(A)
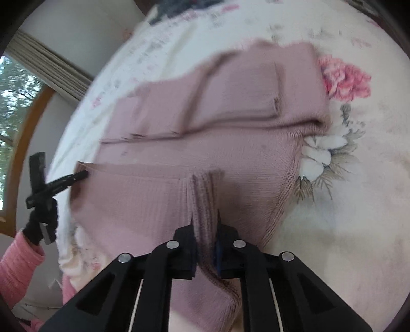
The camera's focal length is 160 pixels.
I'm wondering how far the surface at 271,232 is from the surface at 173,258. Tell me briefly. roughly 0.082 m
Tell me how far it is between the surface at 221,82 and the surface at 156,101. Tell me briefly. Looks like 0.138 m.
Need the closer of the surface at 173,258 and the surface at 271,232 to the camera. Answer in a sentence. I'd say the surface at 173,258.
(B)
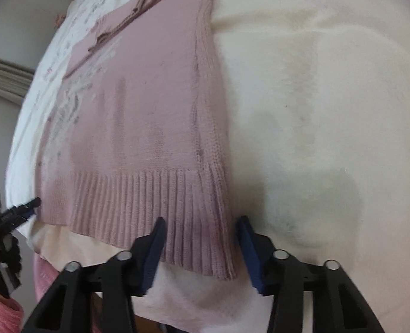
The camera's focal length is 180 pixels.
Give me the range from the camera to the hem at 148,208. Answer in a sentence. It's roughly 0.135 m from the lens.
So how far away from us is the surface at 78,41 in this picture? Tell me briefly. Around 0.391 m.
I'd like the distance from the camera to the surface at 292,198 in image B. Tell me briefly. 0.094 m.
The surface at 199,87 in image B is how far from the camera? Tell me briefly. 0.127 m from the camera.
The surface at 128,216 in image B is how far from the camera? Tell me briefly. Estimated at 0.144 m.
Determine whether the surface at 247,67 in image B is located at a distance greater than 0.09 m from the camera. Yes.
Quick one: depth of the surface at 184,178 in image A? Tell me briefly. Roughly 0.180 m.
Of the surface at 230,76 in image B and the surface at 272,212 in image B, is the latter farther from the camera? No.
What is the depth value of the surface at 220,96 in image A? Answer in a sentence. The camera is 0.195 m from the surface at 220,96 in image A.
